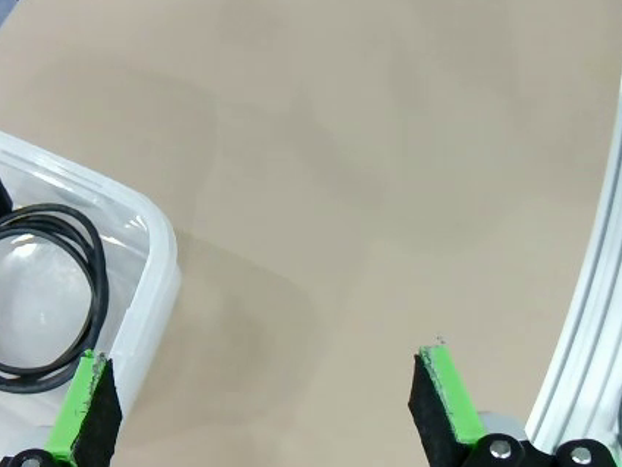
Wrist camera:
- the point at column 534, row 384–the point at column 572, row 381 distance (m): 0.18
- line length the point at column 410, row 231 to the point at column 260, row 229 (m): 0.11
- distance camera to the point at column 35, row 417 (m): 0.36
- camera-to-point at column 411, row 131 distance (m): 0.42
